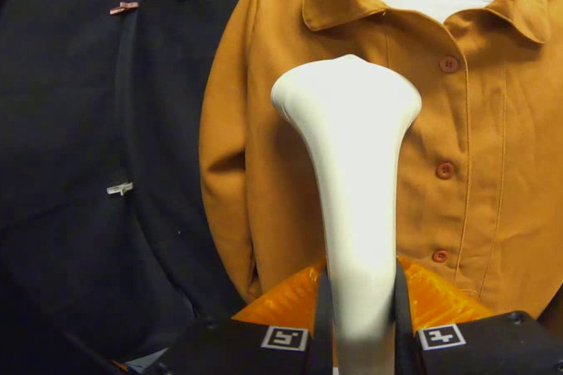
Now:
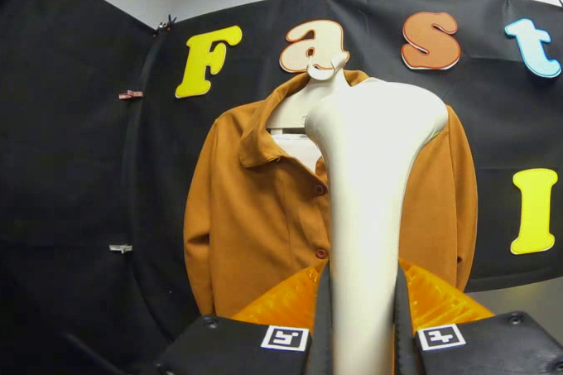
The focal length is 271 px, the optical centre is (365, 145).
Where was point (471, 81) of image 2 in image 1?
out of view
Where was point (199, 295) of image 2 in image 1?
[227, 253]
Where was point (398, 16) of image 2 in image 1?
out of view
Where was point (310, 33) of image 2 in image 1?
out of view
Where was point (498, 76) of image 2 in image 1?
out of view
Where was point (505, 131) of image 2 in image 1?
out of view
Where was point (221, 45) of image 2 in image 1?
out of view
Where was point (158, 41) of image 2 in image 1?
out of view
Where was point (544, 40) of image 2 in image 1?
out of view
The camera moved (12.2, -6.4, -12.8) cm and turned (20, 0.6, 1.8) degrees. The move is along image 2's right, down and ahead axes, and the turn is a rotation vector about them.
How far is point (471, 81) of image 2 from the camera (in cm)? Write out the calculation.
In image 1: out of view, so can't triangulate
Depth: about 78.2 cm
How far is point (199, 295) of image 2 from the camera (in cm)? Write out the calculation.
In image 1: (227, 253)
Lens distortion: too large to triangulate
Depth: about 31.2 cm
